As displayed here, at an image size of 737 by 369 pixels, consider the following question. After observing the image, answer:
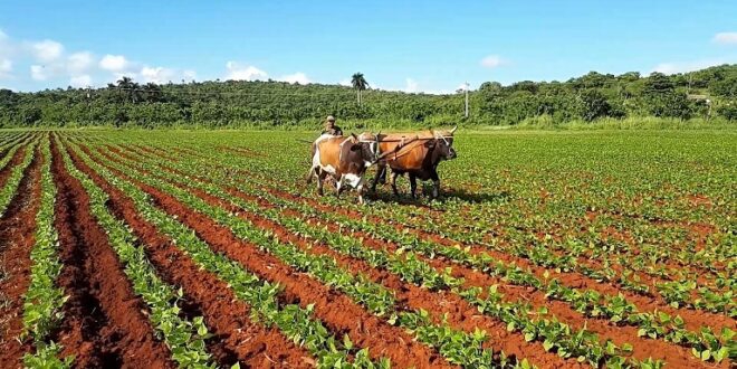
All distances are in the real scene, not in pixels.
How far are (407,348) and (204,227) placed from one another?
680 centimetres

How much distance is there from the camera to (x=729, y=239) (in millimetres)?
9828

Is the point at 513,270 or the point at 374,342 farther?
the point at 513,270

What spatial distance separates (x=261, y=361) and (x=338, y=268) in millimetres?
2743

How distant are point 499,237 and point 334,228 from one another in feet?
10.4

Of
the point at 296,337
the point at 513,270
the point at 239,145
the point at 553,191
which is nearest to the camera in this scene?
the point at 296,337

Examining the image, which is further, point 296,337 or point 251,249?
point 251,249

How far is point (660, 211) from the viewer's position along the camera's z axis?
12789 mm

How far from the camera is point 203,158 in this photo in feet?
96.8

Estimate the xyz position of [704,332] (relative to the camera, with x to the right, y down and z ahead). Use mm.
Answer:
(3273, 1443, 5434)

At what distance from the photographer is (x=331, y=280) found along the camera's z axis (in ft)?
24.7

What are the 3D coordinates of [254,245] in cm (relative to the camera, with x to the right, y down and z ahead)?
(-199, 106, 966)

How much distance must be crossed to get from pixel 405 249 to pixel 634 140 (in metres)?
32.6

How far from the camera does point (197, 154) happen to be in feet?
105

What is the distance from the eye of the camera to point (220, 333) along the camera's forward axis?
20.0 ft

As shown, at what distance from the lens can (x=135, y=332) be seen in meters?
6.08

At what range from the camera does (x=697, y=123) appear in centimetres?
5088

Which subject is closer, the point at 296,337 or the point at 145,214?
the point at 296,337

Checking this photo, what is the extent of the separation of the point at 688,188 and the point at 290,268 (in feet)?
43.3

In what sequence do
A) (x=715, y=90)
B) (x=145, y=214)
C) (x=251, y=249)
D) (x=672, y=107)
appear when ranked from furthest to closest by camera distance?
(x=715, y=90), (x=672, y=107), (x=145, y=214), (x=251, y=249)

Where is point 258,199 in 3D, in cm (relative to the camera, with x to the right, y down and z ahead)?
(-291, 40, 1474)

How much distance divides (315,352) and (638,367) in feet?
9.74

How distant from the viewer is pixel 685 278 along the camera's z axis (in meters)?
7.61
